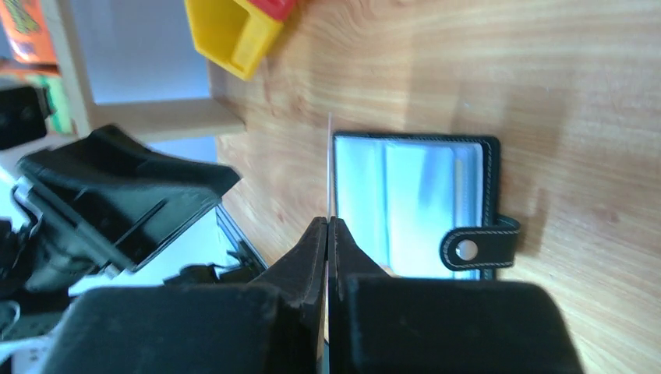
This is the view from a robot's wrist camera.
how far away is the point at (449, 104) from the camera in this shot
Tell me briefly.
The point at (449, 104) appears at a camera distance of 0.190 m.
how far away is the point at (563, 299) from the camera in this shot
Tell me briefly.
The point at (563, 299) appears at a camera distance of 0.155 m.
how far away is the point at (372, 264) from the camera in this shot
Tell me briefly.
The point at (372, 264) appears at a camera distance of 0.090 m.
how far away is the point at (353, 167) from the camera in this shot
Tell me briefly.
The point at (353, 167) appears at a camera distance of 0.270 m.
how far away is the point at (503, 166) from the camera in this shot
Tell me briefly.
The point at (503, 166) appears at a camera distance of 0.169 m.
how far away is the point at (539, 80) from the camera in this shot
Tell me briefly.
The point at (539, 80) appears at a camera distance of 0.147 m.
